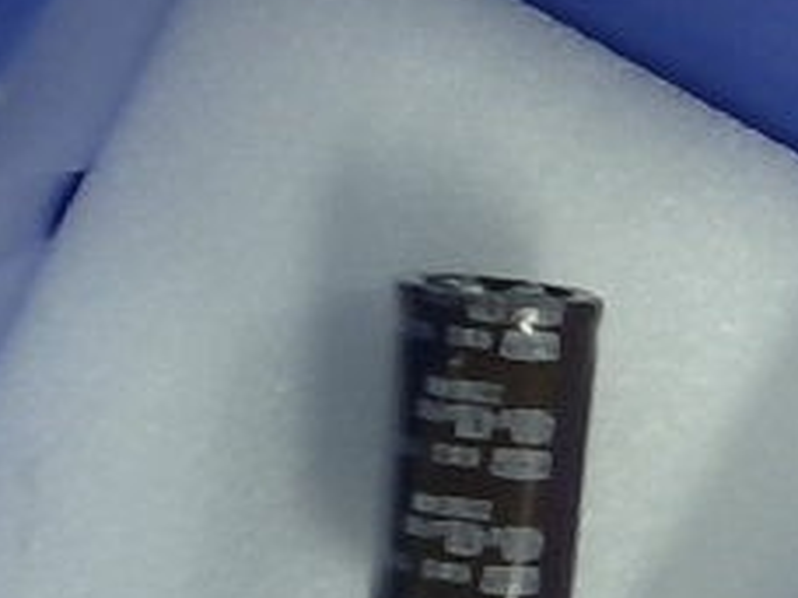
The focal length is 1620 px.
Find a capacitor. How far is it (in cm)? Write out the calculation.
Location: (498, 351)
Edge pixels: (400, 461), (582, 475)
Span in pixels = √((582 - 400)² + (475 - 461)²) = 183 px
Actual span ≈ 2.8 cm
Distance = focal length · actual span / span in pixels = 1620 · 2.8 / 183 = 24.8 cm
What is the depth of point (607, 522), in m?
0.27
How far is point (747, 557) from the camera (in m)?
0.27
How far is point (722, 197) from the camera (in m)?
0.27
